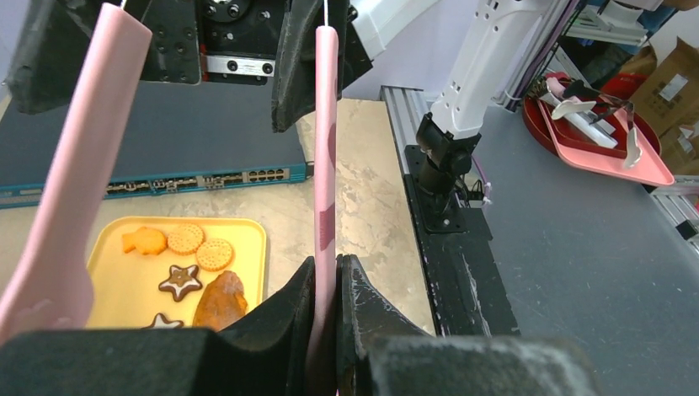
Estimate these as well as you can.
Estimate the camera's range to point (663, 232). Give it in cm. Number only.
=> 65.6
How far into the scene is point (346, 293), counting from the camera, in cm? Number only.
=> 9.9
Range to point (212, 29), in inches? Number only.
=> 7.9
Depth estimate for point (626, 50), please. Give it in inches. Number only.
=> 49.5
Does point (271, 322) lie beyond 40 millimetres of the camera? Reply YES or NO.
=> YES
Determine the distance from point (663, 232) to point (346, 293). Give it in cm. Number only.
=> 80.5
